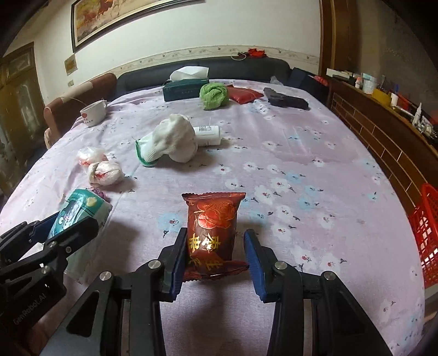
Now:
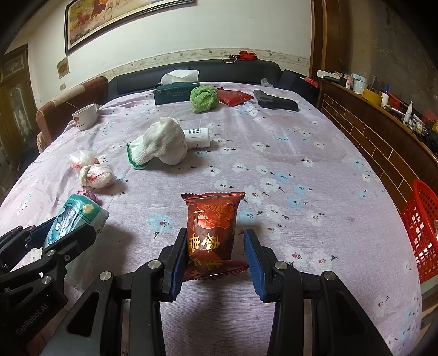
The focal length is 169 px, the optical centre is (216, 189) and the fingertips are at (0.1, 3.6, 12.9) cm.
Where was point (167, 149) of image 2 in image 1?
[177, 147]
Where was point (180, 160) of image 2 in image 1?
[191, 158]
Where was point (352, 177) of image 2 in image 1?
[362, 178]
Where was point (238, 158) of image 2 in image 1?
[249, 156]
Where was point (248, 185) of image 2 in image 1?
[259, 184]
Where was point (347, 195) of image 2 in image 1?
[357, 198]
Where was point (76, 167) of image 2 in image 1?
[84, 163]
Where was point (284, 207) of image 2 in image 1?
[295, 208]
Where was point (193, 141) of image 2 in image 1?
[204, 139]
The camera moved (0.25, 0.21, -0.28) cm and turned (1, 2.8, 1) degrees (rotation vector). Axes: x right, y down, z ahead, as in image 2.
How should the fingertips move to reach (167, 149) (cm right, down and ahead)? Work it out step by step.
In image 1: (177, 147)
Lens distortion: small
Without the rotation = (177, 147) rotated by (-1, -2.8, -1) degrees = (168, 150)
Disparity in x = 168 − 167 = 1 px, too small to triangulate
Depth ≈ 19.2 cm
Right of the camera ≈ -5.8 cm
Down from the camera ≈ -4.7 cm
Offset = (right, down, depth) − fingertips = (-5.8, -4.7, 19.2) − (0.1, 3.6, 12.9) = (-5.9, -8.3, 6.3) cm
Between the fingers? no
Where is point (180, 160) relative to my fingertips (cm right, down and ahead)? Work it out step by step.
In image 1: (191, 158)
Lens distortion: small
Without the rotation = (191, 158) rotated by (-1, -2.8, -1) degrees = (182, 161)
Disparity in x = 182 − 180 = 2 px, too small to triangulate
Depth ≈ 22.0 cm
Right of the camera = (x − centre x) × depth / focal length = (180 − 216) × 22.0 / 169 = -4.7 cm
Down from the camera = (y − centre y) × depth / focal length = (160 − 189) × 22.0 / 169 = -3.8 cm
Offset = (right, down, depth) − fingertips = (-4.7, -3.8, 22.0) − (0.1, 3.6, 12.9) = (-4.8, -7.4, 9.1) cm
Between the fingers? no
